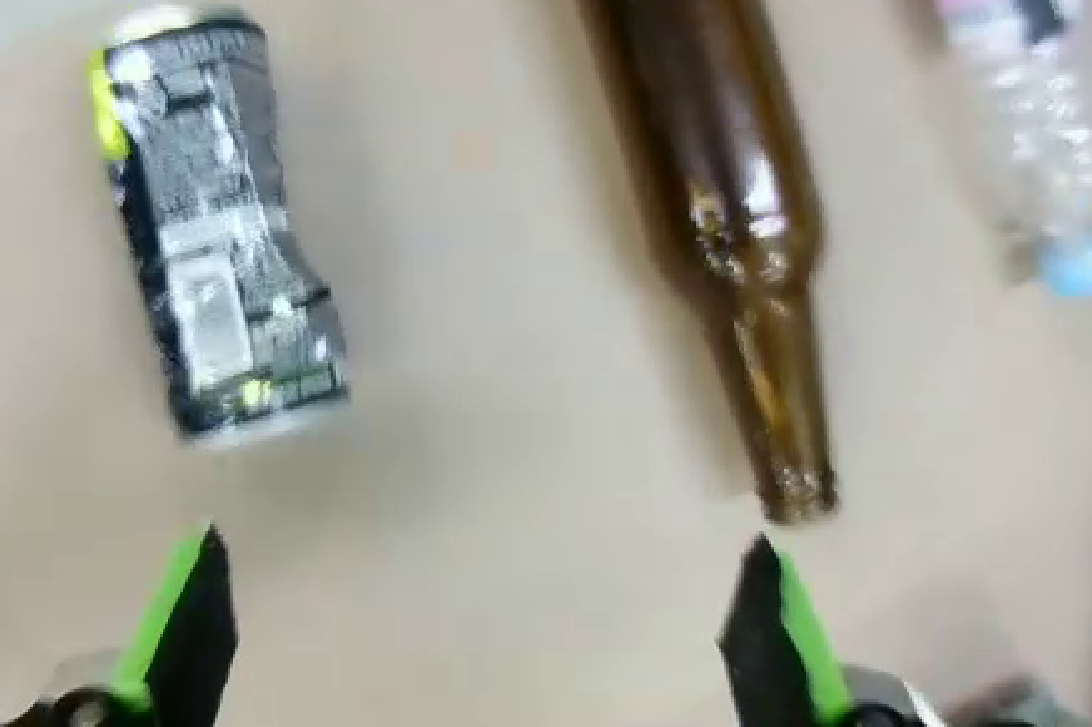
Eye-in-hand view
| the can at (214, 256) grip opening | 4.4 centimeters |
| length estimate for the can at (214, 256) | 11.8 centimeters |
